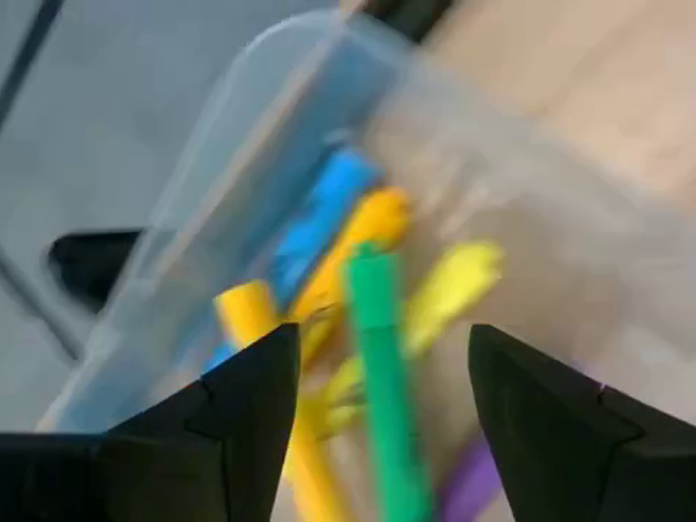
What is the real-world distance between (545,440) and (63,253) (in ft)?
0.672

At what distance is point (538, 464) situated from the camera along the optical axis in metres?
0.074

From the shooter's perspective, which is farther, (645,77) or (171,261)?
(171,261)

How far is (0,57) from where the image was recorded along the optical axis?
1367 millimetres

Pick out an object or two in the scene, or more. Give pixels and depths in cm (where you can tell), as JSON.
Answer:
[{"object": "green marker", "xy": [380, 377], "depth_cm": 16.4}, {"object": "clear bin", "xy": [311, 174]}]

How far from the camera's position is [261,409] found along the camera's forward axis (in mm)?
65

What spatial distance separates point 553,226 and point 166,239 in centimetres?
14.9

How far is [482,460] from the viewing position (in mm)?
167

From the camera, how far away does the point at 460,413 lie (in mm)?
182

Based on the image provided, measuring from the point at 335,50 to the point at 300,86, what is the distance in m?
0.019

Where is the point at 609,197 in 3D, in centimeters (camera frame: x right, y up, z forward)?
(9.0, 2.2, 16.1)

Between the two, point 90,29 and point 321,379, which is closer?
point 321,379

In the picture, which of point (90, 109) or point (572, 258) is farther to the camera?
point (90, 109)

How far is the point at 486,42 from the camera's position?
172 millimetres

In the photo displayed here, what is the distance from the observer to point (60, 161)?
129.5 cm

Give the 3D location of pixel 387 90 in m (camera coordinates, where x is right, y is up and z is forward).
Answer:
(0.016, 0.067, 0.185)

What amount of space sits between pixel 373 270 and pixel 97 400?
13.3 centimetres

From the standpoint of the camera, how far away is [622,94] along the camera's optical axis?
0.158m
